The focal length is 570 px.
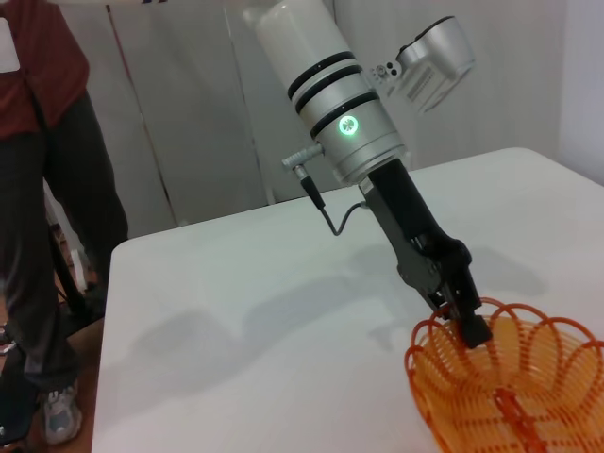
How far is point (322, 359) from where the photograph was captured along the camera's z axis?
19.66 inches

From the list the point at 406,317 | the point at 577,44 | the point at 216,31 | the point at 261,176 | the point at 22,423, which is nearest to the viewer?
the point at 406,317

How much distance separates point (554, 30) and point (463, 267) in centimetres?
54.7

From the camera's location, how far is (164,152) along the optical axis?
6.349ft

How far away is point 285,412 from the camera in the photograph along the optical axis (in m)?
0.450

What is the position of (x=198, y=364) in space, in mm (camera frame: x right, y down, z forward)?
(-98, 122, 513)

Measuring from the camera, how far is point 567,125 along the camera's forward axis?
806 mm

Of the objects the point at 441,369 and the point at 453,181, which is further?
the point at 453,181

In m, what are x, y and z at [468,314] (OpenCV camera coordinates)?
(0.111, 0.060, 0.396)

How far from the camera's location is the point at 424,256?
38.3cm

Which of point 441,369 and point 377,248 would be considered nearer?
point 441,369

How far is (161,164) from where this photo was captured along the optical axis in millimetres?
1949

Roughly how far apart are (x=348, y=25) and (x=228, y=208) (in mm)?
766

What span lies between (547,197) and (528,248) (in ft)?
0.417

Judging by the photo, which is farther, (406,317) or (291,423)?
(406,317)

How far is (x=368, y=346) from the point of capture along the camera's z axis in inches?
19.93

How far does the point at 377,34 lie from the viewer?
151.2cm

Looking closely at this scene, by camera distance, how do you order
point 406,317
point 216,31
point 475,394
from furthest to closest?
point 216,31, point 406,317, point 475,394

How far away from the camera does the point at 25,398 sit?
56.89 inches

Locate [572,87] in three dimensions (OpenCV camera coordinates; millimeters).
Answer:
(354, -189, 776)

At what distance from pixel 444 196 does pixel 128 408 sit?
46.3 centimetres

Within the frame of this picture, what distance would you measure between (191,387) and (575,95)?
2.042ft

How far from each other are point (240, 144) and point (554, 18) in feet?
4.340
